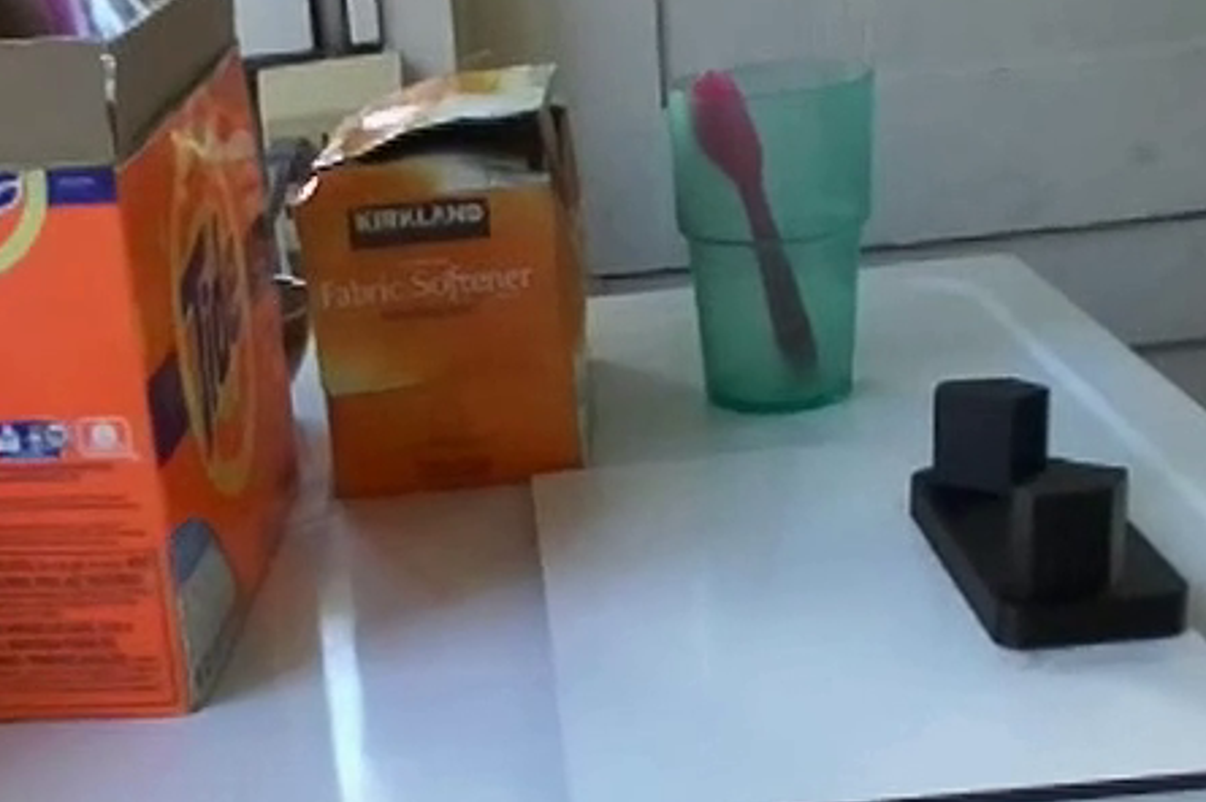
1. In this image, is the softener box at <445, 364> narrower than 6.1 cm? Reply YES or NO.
NO
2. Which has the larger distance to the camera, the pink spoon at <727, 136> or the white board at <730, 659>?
pink spoon
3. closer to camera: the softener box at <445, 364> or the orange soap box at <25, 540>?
orange soap box
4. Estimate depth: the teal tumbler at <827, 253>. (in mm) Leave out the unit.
861
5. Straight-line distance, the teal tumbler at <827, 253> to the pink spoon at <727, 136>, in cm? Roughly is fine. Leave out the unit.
7
